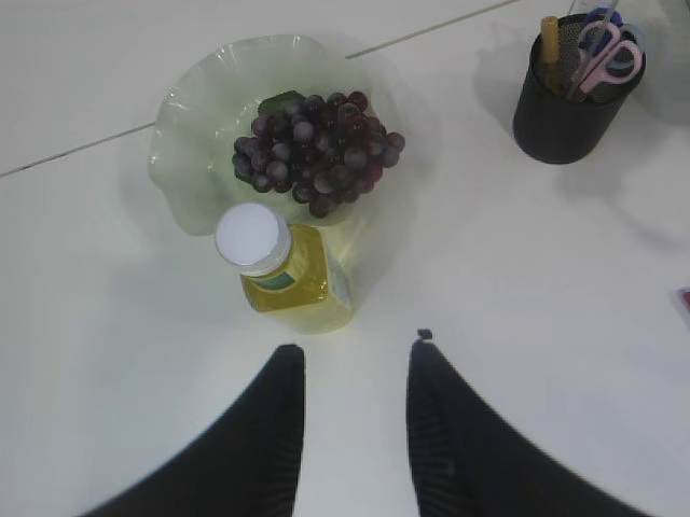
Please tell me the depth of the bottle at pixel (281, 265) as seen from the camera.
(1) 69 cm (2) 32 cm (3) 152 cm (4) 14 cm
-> 2
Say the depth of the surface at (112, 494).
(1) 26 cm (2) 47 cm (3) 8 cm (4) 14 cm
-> 2
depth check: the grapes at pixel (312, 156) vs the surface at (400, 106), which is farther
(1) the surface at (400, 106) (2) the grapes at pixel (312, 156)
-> 1
